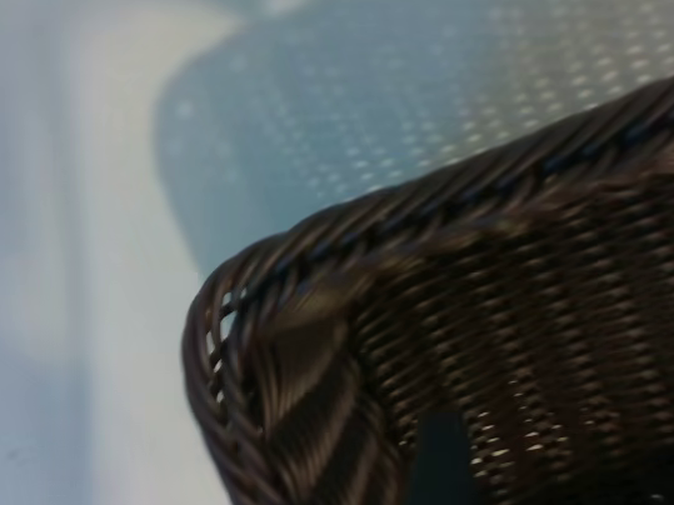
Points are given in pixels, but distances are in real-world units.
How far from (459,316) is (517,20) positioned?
11.0 cm

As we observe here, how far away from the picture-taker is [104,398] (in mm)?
303

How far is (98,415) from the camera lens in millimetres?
304

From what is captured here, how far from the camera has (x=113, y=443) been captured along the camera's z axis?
306 mm

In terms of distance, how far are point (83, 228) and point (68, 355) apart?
0.207 feet

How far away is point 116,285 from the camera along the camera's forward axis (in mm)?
284

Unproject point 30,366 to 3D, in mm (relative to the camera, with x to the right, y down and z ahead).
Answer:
(-138, 51, 301)

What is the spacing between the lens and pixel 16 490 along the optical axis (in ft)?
1.05

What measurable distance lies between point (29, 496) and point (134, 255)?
0.14 metres

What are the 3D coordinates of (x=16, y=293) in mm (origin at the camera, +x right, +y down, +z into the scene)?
(-139, 18, 291)

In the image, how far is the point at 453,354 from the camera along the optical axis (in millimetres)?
250

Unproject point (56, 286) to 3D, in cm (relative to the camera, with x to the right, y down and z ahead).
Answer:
(-12.1, 1.5, 28.8)

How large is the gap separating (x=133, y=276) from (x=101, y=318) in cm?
2.7

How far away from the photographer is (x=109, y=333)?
0.964 ft

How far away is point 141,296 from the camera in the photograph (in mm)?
283

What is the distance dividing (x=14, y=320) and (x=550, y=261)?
0.756 feet

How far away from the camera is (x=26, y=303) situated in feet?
0.96
